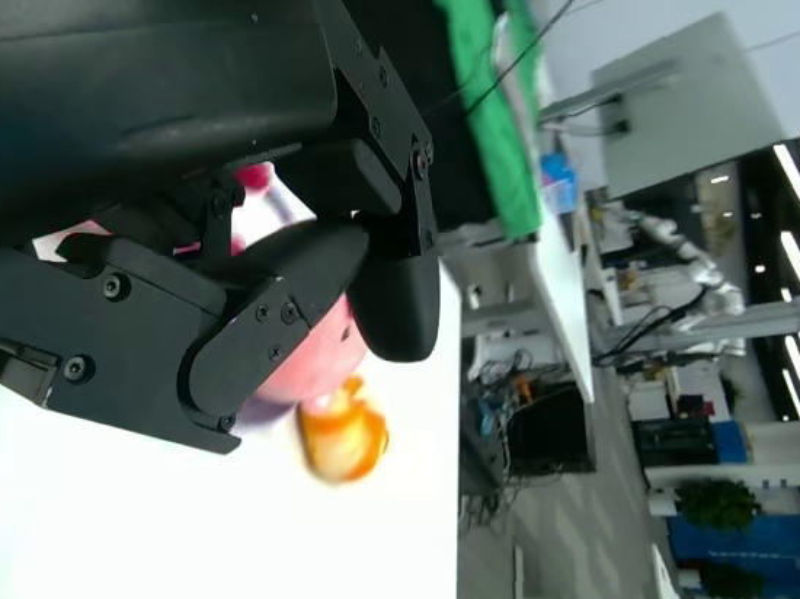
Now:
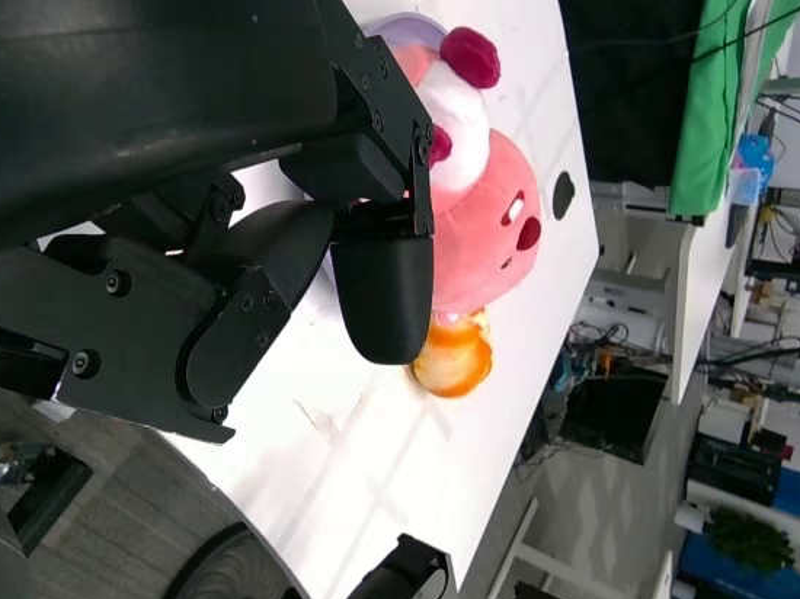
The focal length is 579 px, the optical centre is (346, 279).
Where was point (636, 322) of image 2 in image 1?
[534, 342]
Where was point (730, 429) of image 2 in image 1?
[657, 407]
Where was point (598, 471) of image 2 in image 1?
[563, 494]
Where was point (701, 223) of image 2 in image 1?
[537, 238]
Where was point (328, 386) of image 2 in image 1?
[226, 515]
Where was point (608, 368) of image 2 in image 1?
[529, 394]
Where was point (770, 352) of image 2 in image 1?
[649, 326]
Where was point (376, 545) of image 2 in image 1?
out of view
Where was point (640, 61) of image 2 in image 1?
[428, 125]
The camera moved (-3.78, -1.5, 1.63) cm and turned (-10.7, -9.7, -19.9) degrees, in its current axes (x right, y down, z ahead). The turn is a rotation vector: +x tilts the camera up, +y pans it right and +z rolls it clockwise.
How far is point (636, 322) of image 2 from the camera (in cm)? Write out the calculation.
In image 1: (534, 342)
Lens distortion: small
With the camera's turn undone = (534, 342) rotated by (10.7, 9.7, 19.9) degrees = (628, 317)
Parallax in x = 628 - 636 = -8 px, too small to triangulate
Estimated depth ≈ 258.2 cm
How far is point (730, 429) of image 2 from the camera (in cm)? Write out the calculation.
In image 1: (657, 407)
Lens distortion: small
With the camera's turn undone = (657, 407) rotated by (10.7, 9.7, 19.9) degrees = (728, 427)
Parallax in x = 728 - 730 = -2 px, too small to triangulate
Estimated depth ≈ 570.9 cm
